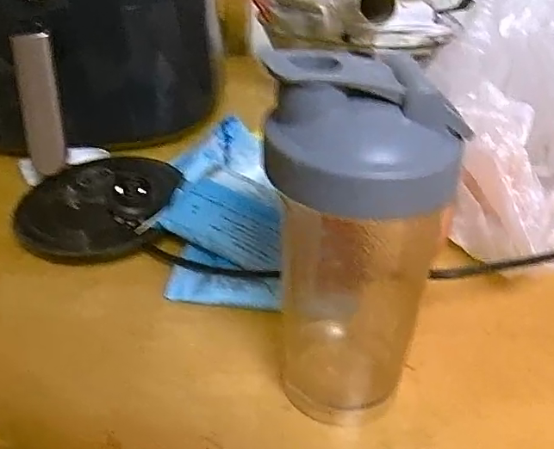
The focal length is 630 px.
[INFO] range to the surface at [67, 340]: 0.399 meters
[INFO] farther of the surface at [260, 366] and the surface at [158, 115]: The surface at [158, 115]
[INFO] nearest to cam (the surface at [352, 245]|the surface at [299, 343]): The surface at [352, 245]
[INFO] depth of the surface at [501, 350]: 0.400 meters
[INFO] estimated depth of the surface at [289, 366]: 0.349 meters
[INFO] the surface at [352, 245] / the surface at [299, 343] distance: 0.080 meters
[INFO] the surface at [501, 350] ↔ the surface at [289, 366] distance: 0.149 meters
